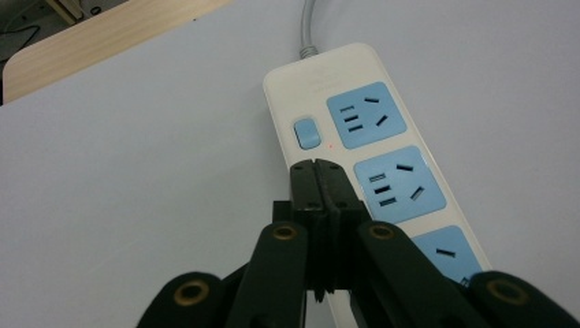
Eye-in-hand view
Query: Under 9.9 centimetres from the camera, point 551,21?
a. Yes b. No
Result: b. No
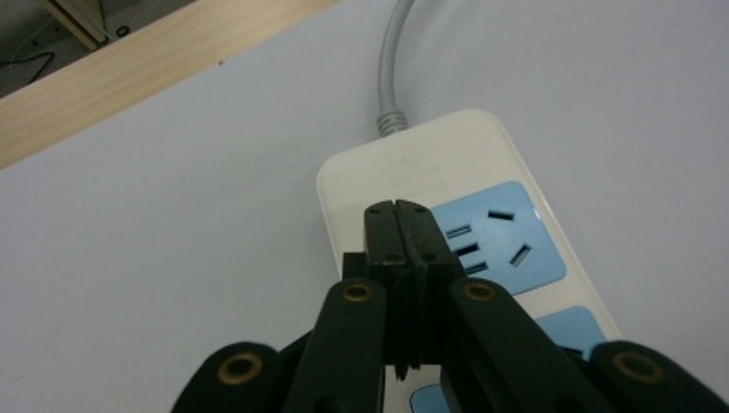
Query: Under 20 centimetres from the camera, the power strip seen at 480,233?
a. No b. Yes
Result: b. Yes
